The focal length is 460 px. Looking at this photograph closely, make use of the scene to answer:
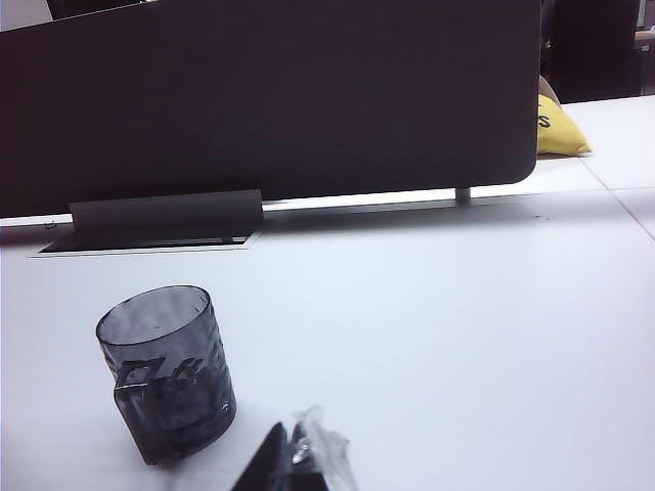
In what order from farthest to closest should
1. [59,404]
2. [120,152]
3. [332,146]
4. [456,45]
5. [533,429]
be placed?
[120,152] → [332,146] → [456,45] → [59,404] → [533,429]

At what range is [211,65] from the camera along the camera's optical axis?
28.10 inches

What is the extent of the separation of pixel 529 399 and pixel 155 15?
0.71 metres

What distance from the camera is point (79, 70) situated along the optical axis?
29.98 inches

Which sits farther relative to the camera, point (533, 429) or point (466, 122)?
point (466, 122)

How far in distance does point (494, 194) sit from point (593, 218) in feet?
0.53

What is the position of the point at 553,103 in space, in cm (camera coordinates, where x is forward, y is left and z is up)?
(94.6, -44.4, 28.4)

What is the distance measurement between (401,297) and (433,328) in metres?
0.07

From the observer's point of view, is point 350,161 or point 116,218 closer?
point 350,161

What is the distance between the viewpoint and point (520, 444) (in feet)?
0.98

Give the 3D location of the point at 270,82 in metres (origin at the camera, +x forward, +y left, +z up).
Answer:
(0.705, 0.095, 0.245)

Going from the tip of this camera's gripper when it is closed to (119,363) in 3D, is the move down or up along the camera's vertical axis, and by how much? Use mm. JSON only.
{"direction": "down", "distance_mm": 39}

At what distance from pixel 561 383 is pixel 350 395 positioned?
0.513ft

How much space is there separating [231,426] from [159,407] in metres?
0.06

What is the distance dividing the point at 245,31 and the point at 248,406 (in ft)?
1.78

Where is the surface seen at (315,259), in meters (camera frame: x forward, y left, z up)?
(0.605, 0.023, -0.020)

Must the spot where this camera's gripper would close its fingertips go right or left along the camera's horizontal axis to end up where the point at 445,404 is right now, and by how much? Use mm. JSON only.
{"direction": "right", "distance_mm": 91}

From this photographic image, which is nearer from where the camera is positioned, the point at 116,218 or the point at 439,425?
the point at 439,425

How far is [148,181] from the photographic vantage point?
2.712 feet

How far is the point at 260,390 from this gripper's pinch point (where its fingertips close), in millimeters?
303

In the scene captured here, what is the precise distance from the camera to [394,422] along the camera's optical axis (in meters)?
0.33

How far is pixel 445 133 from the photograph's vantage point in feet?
2.24

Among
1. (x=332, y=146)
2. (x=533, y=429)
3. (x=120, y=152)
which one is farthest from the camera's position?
(x=120, y=152)

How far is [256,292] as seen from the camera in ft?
1.78

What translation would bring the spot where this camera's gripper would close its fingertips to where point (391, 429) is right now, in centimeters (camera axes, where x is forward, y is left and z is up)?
(23.1, -5.0, -9.2)

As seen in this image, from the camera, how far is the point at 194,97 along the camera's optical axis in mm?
741

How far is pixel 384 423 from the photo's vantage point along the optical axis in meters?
0.33
